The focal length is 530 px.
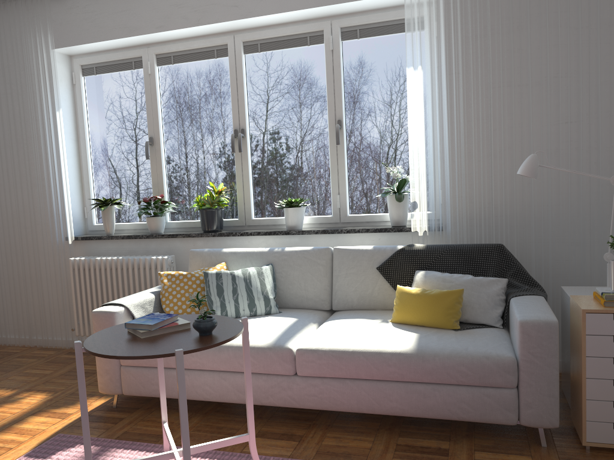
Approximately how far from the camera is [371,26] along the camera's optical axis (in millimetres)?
3736

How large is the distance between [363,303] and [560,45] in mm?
1930

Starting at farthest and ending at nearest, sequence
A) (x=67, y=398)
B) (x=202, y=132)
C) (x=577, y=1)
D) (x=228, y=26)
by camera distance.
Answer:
(x=202, y=132) > (x=228, y=26) > (x=67, y=398) > (x=577, y=1)

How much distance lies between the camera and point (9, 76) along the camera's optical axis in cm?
430

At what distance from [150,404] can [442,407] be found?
170cm

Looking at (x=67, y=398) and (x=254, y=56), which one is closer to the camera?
(x=67, y=398)

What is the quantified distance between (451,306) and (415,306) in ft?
0.61

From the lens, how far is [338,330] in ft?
9.34

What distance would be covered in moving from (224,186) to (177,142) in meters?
0.55

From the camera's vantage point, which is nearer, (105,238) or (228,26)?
(228,26)

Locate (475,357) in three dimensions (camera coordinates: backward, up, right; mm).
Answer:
(-2415, -539, 764)

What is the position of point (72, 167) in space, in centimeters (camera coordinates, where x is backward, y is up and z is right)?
(-447, 61, -197)

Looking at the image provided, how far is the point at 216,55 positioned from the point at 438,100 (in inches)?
70.2

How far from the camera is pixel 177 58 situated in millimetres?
4215

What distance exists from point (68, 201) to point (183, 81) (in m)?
1.34

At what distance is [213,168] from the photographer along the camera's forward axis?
4.23 m

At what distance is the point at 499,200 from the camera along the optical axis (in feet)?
10.8

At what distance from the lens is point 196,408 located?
306cm

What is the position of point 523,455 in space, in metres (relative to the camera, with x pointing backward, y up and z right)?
(-2.34, -0.95, 0.96)

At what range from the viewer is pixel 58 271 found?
438cm

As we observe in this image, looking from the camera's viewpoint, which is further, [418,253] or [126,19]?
[126,19]

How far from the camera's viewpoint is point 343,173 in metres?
3.88

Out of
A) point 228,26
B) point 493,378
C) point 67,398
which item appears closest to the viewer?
point 493,378
